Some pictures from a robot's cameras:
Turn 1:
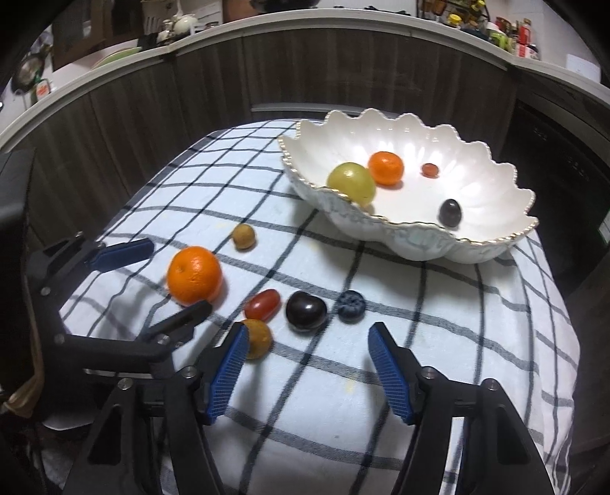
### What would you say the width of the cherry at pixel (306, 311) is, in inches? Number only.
1.0

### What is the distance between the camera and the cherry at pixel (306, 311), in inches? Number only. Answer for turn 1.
5.8

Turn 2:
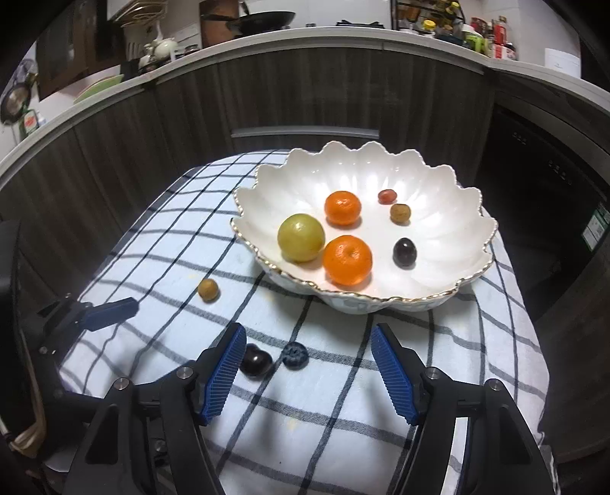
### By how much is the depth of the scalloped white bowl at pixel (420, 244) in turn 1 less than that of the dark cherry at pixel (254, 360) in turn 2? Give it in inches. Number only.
1.1

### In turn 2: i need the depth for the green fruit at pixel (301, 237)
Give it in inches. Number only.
8.6

